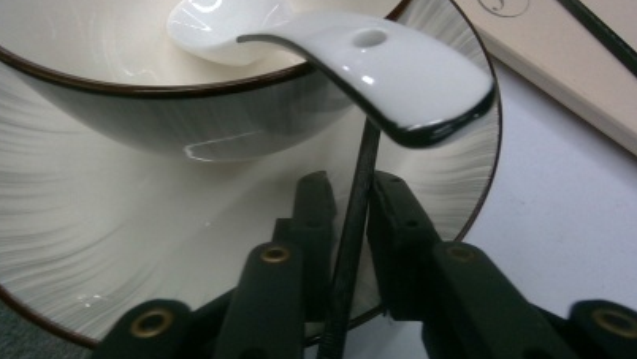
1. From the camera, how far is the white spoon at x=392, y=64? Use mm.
51 millimeters.
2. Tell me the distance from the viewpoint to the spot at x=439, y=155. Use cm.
12.5 centimeters.
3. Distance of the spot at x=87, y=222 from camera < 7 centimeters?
Nope.
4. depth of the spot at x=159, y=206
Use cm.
12.2 centimeters.
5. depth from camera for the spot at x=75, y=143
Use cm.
13.0 centimeters.
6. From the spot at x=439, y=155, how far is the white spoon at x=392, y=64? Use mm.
82 millimeters.
